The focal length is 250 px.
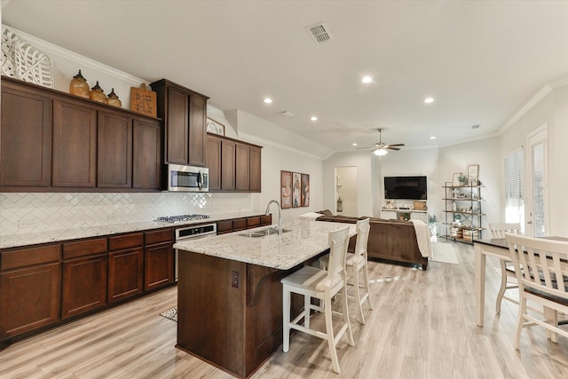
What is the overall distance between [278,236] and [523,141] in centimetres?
517

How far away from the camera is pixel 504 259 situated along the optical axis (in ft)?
8.45

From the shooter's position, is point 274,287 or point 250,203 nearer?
point 274,287

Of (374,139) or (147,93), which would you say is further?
(374,139)

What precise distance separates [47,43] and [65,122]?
2.92 feet

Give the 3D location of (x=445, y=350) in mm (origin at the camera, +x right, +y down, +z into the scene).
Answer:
(1426, 1414, 2236)

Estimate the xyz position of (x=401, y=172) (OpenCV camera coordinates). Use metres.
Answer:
(3.96, -0.57, 8.55)

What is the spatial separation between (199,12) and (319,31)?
1.10 meters

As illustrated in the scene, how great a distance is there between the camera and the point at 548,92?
143 inches

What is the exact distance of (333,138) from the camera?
7.25m

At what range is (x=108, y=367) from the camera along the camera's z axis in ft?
6.55

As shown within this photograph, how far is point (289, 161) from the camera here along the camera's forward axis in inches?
291

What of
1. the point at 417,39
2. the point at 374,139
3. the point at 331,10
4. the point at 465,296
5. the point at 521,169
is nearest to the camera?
the point at 331,10

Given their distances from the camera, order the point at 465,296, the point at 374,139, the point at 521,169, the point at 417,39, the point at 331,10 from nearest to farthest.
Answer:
the point at 331,10
the point at 417,39
the point at 465,296
the point at 521,169
the point at 374,139

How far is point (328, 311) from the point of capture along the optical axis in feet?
6.46

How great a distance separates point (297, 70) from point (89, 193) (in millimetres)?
3023

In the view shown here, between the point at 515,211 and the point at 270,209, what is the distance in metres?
5.34

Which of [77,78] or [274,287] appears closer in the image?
[274,287]

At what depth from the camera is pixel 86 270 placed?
2.66m

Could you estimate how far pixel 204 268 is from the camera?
2062 millimetres

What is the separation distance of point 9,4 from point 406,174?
9063 mm

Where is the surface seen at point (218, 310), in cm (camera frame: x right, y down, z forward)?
(-51, 94, 198)

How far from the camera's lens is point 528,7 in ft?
6.80
